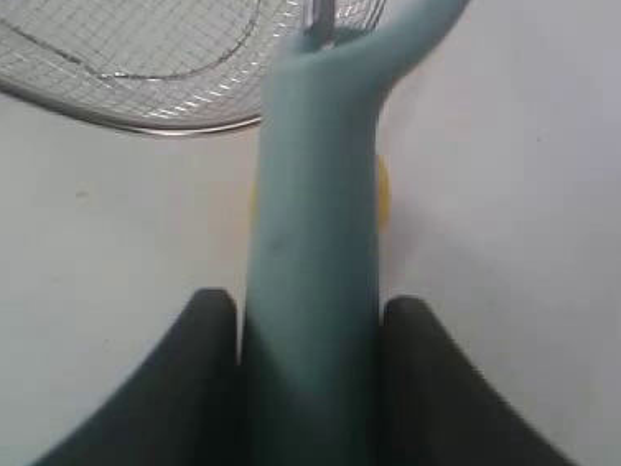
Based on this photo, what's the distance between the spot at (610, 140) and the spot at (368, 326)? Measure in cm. Roughly 36.7 cm.
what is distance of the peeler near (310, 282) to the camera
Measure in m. It's roughly 0.105 m from the lens.
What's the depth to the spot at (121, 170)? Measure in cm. It's roughly 36.5 cm from the lens.
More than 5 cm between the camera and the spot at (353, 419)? yes
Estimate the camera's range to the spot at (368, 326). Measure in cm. About 10.7 cm from the camera.
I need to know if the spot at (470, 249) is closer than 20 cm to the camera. no
